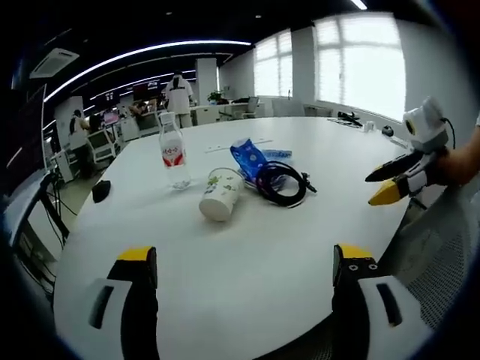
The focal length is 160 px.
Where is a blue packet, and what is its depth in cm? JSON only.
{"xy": [250, 159], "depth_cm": 37.7}
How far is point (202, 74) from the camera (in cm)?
481.1
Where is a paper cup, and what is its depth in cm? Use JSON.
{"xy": [226, 181], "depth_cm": 26.8}
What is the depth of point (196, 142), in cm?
68.7
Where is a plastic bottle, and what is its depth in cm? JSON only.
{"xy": [170, 139], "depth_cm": 29.3}
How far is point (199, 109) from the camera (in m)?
2.912
